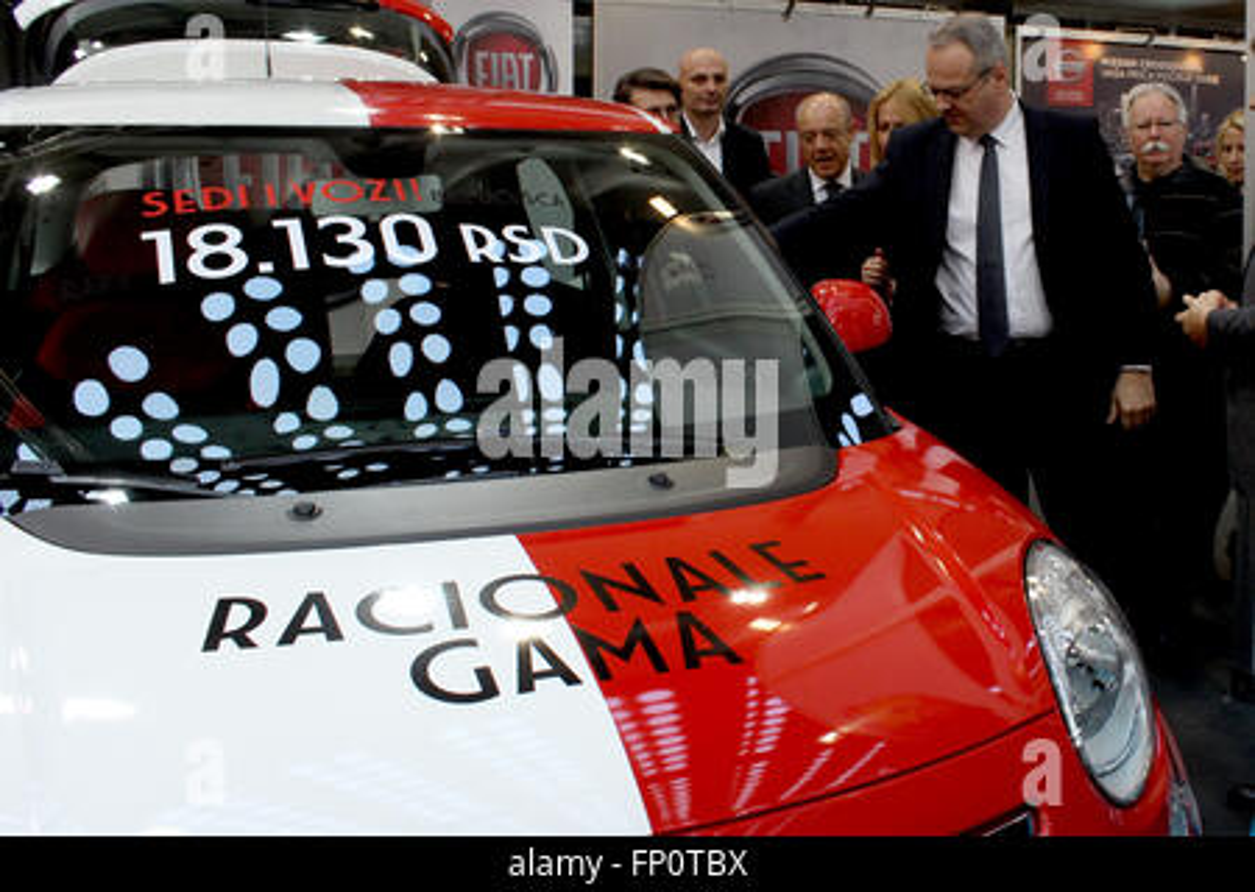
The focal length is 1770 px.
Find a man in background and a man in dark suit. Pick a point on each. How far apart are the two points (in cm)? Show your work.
Man in background: pixel (1181, 374), depth ≈ 467.0 cm
Man in dark suit: pixel (1008, 282), depth ≈ 389.2 cm
Difference across the image ≈ 64.5 cm
Depth difference = 467.0 - 389.2 = 77.8 cm
Total distance = √(difference across the image² + depth difference²) = √(64.5² + 77.8²) = 101.1 cm
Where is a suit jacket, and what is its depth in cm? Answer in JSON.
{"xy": [1058, 232], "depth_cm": 383.6}
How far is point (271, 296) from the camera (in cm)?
280.1
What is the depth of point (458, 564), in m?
2.502
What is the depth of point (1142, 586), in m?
4.400
